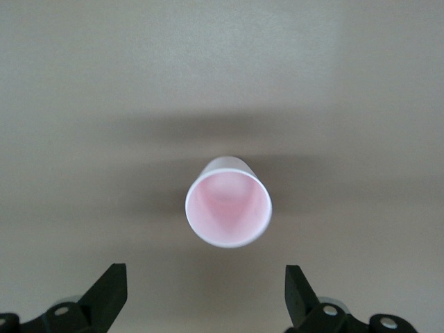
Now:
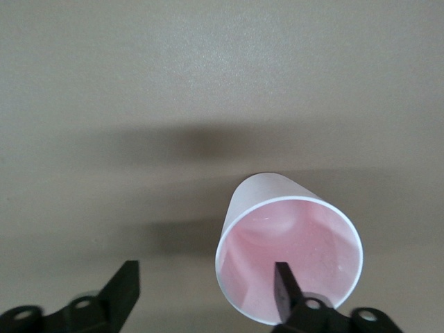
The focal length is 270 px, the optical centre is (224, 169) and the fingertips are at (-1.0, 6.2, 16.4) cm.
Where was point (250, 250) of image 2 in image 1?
[212, 205]
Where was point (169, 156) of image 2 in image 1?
[161, 140]
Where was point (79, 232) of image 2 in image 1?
[99, 193]
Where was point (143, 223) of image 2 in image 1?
[144, 188]
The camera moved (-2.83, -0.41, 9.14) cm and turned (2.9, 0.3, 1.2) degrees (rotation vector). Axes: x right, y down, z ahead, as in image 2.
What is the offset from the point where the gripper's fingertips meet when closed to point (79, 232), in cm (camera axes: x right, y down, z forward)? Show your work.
Same point in image 1: (99, 193)
Lens distortion: small
With the camera's turn undone = (99, 193) rotated by (-2.9, -0.3, -1.2) degrees = (97, 210)
Disparity in y = 210 - 232 = -22 px
Pixels from centre = 210 - 169 = 41 px
Depth = (focal length * move down - pixels from centre * move ahead) / disparity = (270 * (-0.41) - 41 * 9.14) / (-22) = (-110.7 - 374.74) / (-22) = -485.44 / (-22) = 22.1 cm
Right of the camera = (x - centre x) * depth / focal length = (79 - 224) * 22.1 / 270 = -11.9 cm
Down from the camera = (y - centre y) * depth / focal length = (232 - 169) * 22.1 / 270 = 5.2 cm
Offset = (right, down, depth) - fingertips = (-11.9, 5.2, 22.1) - (-1.0, 6.2, 16.4) = (-10.9, -1.0, 5.7) cm
Would the fingertips close on that exact spot? no
